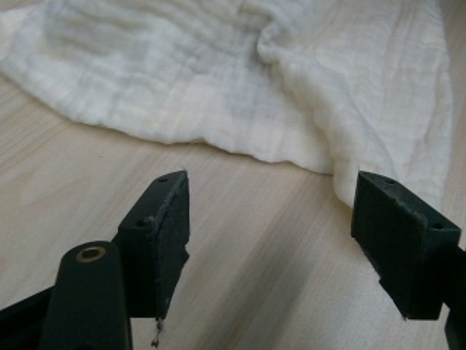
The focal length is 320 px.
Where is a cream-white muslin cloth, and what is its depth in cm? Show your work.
Location: (302, 82)
Edges: (45, 102), (450, 102)
Apparent size = 450 - 45 = 405 px
Actual size ~ 21.4 cm
Distance from the camera = focal length * actual size / apparent size = 320 * 21.4 / 405 = 16.9 cm
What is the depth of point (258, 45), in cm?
18.3
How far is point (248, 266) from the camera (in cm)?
12.5
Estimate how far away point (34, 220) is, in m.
0.125
